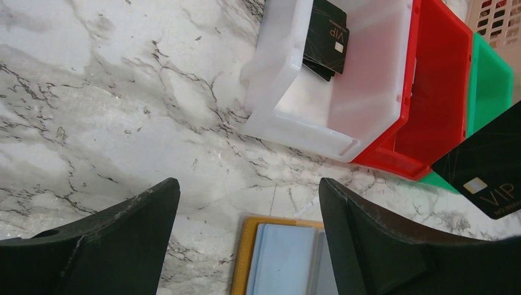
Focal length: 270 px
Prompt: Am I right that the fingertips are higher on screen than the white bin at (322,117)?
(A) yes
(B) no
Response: (B) no

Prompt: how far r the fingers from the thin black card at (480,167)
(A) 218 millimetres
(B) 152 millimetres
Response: (B) 152 millimetres

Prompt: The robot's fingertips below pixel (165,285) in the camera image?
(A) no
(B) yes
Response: (A) no

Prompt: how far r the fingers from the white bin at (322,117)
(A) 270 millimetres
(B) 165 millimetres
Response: (B) 165 millimetres

